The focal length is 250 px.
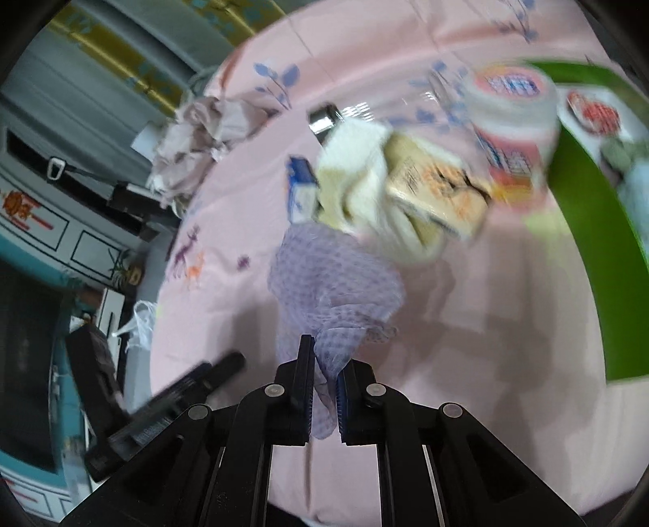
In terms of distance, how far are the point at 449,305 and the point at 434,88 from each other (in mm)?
260

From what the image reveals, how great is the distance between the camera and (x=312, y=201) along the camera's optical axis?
238 mm

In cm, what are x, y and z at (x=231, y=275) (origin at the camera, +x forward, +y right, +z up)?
(31.2, -11.8, 0.2)

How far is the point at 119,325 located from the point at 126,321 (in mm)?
84

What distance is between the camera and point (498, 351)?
4.95 inches

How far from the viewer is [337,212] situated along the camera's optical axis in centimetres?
20.6

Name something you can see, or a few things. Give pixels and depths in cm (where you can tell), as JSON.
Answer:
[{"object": "small printed box", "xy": [441, 194], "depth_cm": 15.7}, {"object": "green box", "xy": [596, 243]}, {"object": "purple mesh bath pouf", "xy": [333, 283]}, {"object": "pink tub", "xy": [515, 121]}]

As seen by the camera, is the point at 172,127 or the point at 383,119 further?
the point at 172,127

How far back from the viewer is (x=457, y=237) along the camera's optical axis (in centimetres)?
16.1

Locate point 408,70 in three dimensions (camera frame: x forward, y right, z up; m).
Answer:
(0.302, 0.149, 0.355)

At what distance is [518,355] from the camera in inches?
4.58

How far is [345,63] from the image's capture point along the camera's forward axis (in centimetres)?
37.8

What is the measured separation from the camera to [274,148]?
396 mm

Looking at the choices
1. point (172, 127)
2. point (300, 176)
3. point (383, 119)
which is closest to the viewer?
point (300, 176)

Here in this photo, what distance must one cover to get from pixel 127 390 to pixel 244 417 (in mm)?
2183

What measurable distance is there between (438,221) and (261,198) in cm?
26.3

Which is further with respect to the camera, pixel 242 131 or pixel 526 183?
pixel 242 131

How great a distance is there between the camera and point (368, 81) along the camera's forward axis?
13.79 inches
